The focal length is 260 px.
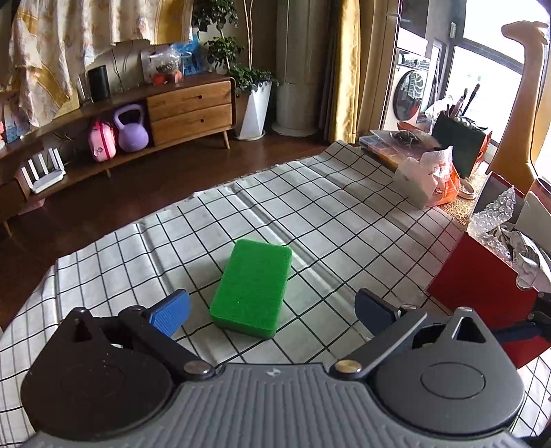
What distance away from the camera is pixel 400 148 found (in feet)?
1.582

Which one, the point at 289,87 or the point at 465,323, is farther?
the point at 289,87

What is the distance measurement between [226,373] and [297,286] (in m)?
0.237

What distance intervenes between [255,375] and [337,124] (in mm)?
1657

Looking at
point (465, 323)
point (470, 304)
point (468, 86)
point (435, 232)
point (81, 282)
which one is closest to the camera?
point (465, 323)

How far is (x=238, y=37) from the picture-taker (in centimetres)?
123.9

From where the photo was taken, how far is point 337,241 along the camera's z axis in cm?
34.2

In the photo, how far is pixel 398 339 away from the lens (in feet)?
0.219

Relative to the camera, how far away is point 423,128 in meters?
2.135

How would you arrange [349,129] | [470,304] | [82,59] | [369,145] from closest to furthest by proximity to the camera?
[470,304], [369,145], [82,59], [349,129]

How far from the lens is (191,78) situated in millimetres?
1256

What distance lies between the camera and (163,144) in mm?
1251

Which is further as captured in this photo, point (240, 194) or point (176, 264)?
point (240, 194)

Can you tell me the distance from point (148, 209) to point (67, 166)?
2.144 feet

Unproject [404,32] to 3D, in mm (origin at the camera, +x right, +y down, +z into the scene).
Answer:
(936, -1390, 1257)

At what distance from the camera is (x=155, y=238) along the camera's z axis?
1.097 ft

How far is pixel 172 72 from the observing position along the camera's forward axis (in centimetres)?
113.2

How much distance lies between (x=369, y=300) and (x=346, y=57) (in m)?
1.562

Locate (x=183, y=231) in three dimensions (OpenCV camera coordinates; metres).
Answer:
(-0.125, 0.004, 0.348)

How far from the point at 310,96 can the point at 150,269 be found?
5.119 feet

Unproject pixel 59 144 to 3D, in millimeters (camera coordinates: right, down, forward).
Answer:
(-1254, -493, 1062)

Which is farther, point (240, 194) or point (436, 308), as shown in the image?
point (240, 194)

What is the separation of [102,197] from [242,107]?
954 mm
